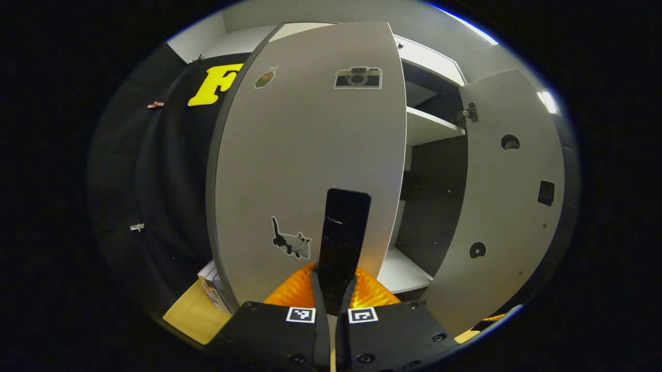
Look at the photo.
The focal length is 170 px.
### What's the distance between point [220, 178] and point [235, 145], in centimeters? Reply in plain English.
Between point [220, 178] and point [235, 145], the distance is 4.5cm.

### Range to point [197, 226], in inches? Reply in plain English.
The distance between the lens and point [197, 226] is 21.5in.

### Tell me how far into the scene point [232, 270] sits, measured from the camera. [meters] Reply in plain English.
Looking through the camera, point [232, 270] is about 0.160m away.

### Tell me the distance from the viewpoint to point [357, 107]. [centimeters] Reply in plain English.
Looking through the camera, point [357, 107] is about 13.3cm away.

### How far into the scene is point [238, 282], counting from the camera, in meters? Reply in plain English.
In camera coordinates, point [238, 282] has a depth of 0.162m.

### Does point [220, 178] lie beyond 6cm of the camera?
yes

